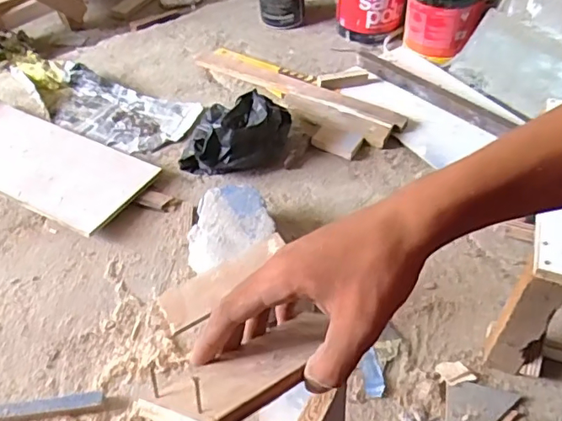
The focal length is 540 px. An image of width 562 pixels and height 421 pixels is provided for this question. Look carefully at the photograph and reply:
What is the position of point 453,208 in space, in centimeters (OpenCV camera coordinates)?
(9.4, -0.1, 29.5)

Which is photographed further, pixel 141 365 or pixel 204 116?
pixel 204 116

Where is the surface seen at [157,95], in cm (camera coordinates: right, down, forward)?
(-25.3, -23.7, 109.2)

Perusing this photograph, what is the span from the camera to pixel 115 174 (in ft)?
2.863

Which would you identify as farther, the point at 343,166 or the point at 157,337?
the point at 343,166

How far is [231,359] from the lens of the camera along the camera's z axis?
1.097 ft

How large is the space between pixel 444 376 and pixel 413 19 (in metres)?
0.761

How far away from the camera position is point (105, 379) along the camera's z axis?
0.664 meters

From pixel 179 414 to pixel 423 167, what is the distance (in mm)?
747

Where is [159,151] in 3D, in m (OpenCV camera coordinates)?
(-0.215, -0.104, 0.940)

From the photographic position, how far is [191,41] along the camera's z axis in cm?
120.2

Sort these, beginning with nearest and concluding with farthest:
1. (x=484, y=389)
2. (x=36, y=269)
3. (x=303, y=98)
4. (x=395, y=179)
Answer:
(x=484, y=389) < (x=36, y=269) < (x=395, y=179) < (x=303, y=98)

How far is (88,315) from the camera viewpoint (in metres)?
0.722

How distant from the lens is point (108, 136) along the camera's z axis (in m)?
0.967

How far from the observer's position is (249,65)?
1.096 metres

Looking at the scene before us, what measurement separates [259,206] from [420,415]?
1.099ft

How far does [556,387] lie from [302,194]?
1.456 ft

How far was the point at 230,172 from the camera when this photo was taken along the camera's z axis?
0.893m

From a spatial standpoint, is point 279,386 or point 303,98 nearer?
point 279,386

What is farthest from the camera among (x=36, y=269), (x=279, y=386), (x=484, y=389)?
(x=36, y=269)

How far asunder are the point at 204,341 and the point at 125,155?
65.4 centimetres

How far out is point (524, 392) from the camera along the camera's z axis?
663 mm

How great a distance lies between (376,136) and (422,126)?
95 millimetres
